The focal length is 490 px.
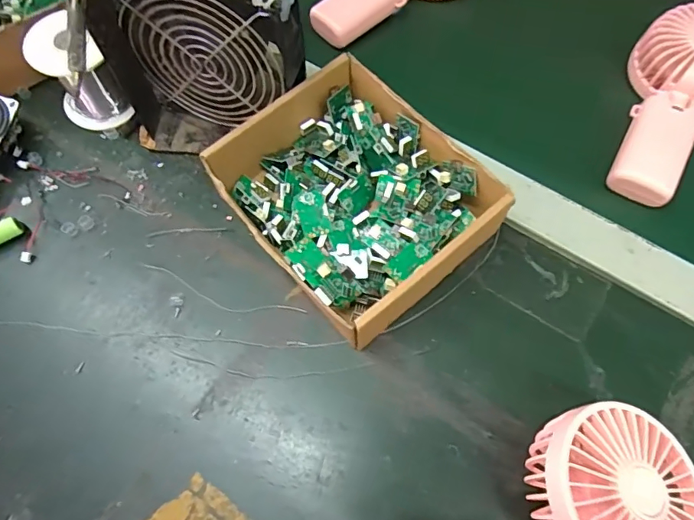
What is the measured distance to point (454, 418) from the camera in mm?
304

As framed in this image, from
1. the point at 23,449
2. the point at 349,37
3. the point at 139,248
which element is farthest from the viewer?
the point at 349,37

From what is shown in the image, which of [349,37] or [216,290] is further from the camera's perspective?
[349,37]

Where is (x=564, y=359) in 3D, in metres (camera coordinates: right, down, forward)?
(0.142, 0.066, 0.318)

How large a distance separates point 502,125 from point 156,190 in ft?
1.06

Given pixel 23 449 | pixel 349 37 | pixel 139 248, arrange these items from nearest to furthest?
pixel 23 449, pixel 139 248, pixel 349 37

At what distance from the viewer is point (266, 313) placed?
33.3 centimetres

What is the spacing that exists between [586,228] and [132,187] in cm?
34.3

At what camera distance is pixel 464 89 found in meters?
0.47

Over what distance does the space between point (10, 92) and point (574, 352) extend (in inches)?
19.12

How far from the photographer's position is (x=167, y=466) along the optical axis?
0.30 metres

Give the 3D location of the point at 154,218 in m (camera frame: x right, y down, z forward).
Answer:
(-0.145, -0.031, 0.368)

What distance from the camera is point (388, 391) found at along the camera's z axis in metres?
0.31

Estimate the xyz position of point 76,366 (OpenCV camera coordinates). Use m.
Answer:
(-0.181, 0.071, 0.325)

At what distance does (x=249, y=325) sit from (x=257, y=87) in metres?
0.17

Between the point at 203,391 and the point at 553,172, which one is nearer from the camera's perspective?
the point at 203,391

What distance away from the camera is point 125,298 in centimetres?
34.2

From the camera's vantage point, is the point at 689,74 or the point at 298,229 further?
the point at 689,74

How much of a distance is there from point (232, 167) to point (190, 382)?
5.99 inches

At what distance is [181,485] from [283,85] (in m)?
0.27

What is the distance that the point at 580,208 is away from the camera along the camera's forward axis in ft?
1.19

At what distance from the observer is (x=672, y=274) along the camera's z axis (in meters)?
0.34

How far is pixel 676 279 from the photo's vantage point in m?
0.34
